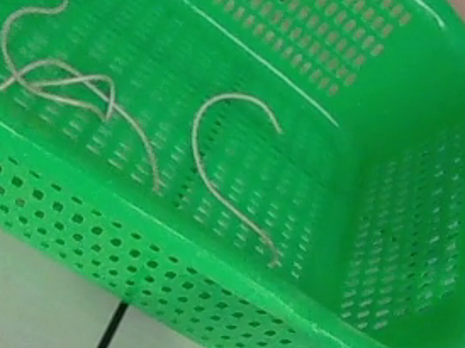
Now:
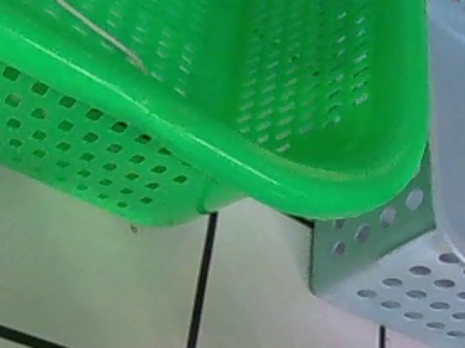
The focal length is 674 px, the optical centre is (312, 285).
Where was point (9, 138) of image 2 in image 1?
[174, 307]
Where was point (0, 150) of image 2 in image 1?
[164, 313]
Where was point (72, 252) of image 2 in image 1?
out of view
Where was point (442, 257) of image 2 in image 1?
out of view
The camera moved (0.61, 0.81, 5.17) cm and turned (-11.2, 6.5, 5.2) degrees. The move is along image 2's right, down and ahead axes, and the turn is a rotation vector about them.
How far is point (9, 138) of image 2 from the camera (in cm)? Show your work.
Match in image 1: (174, 307)
Lens distortion: small
Corrected for the turn = (174, 307) rotated by (11.2, -6.5, -5.2) degrees = (86, 190)
Shift in x = 86 - 9 = 77 px
Pixels from centre = 86 - 312 = -226 px
Depth = (focal length · move right - pixels from centre · move ahead) / shift = (674 · 0.61 - (-226) · 5.17) / 77 = (411.14 - (-1168.42)) / 77 = 1579.56 / 77 = 20.5 cm
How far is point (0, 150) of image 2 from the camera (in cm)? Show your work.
Match in image 1: (164, 313)
Lens distortion: small
Corrected for the turn = (164, 313) rotated by (11.2, -6.5, -5.2) degrees = (77, 197)
Shift in x = 77 - 0 = 77 px
Pixels from centre = 77 - 312 = -235 px
Depth = (focal length · move right - pixels from centre · move ahead) / shift = (674 · 0.61 - (-235) · 5.17) / 77 = (411.14 - (-1214.95)) / 77 = 1626.09 / 77 = 21.1 cm
